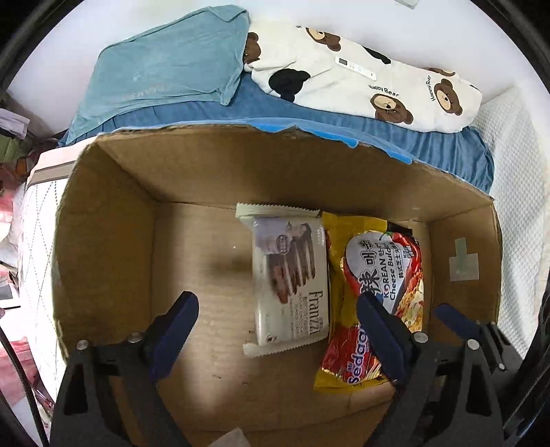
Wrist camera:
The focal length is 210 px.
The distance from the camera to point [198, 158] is 10.6 cm.
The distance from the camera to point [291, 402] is 16.3 cm.
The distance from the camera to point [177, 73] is 50.0 cm.
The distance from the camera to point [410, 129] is 59.3 cm.
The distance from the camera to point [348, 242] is 17.6 cm.
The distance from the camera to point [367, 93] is 55.9 cm.
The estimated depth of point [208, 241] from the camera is 17.5 cm.
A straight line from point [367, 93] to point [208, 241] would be 72.0 cm long.
